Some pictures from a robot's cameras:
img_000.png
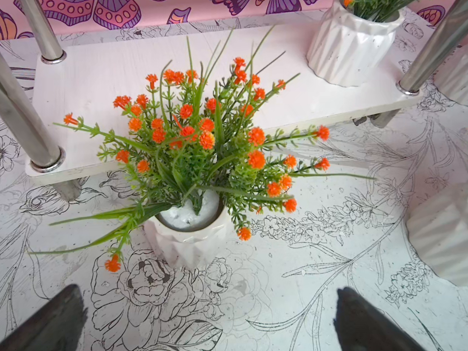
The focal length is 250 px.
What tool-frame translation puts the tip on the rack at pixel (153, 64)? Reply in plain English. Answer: My fingers reach the rack at pixel (153, 64) once I move 7.8 cm left, 3.6 cm up and 30.1 cm forward.
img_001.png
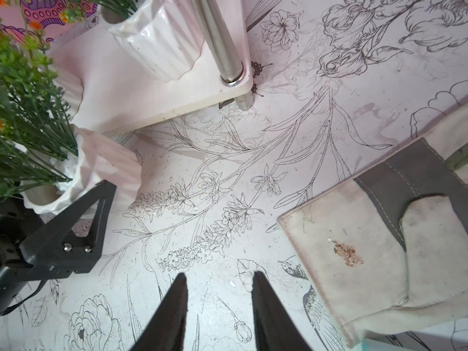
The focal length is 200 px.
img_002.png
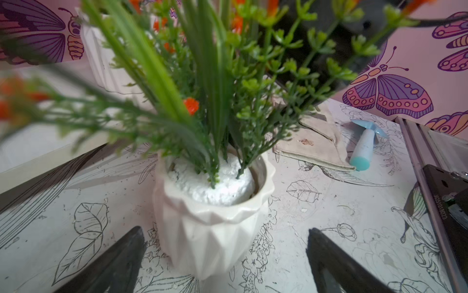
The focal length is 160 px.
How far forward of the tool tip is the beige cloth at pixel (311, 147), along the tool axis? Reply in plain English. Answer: Moving straight along its axis, the tool tip reaches the level of the beige cloth at pixel (311, 147) after 20.0 cm.
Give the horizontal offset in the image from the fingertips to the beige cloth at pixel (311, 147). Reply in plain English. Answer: The side offset from the fingertips to the beige cloth at pixel (311, 147) works out to 15.5 cm right.
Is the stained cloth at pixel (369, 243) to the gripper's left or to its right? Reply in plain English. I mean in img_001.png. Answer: With the gripper as reference, the stained cloth at pixel (369, 243) sits to the right.
